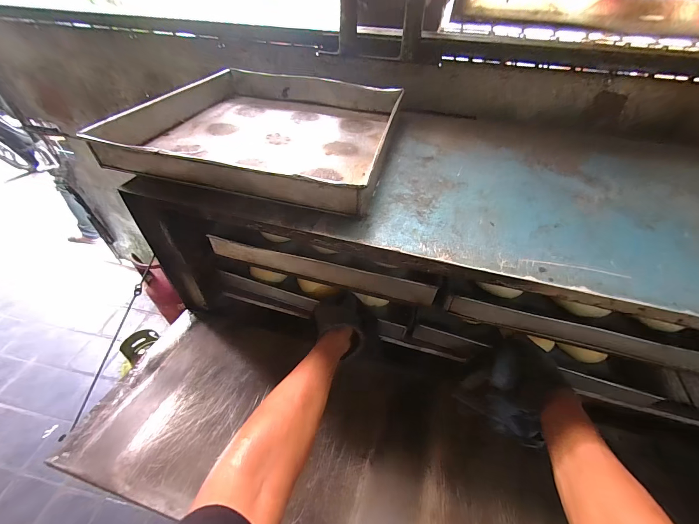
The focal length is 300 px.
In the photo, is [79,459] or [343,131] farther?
[343,131]

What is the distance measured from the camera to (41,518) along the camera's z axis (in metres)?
1.153

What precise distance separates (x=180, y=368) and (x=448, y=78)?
93.3 centimetres

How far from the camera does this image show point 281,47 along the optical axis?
82.4 cm

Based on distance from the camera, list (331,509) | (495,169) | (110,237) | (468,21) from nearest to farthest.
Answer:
1. (331,509)
2. (495,169)
3. (468,21)
4. (110,237)

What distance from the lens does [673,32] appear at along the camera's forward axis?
28.12 inches

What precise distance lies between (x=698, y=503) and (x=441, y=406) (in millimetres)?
388

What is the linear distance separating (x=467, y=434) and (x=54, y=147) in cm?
198.4

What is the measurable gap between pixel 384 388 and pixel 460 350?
0.197 metres

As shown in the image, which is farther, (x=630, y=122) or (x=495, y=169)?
(x=630, y=122)

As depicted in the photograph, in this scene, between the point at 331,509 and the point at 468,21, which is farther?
the point at 468,21

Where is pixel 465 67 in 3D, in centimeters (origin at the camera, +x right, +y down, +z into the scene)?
(29.8, -50.1, 76.4)

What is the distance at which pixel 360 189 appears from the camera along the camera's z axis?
398mm

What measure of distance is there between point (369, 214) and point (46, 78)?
59.87 inches

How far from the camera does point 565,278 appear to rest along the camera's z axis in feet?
1.204

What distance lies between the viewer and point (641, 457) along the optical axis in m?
0.500

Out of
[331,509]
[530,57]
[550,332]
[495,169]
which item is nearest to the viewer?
[331,509]

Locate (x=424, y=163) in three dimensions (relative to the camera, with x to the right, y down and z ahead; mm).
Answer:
(144, -190, 568)

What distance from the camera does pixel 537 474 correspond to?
454 millimetres

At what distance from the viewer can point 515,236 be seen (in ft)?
1.377

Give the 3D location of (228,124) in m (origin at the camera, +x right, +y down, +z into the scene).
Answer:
(-0.266, -0.302, 0.654)

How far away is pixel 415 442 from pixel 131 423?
0.475m

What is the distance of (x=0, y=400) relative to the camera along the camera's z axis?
1462 mm
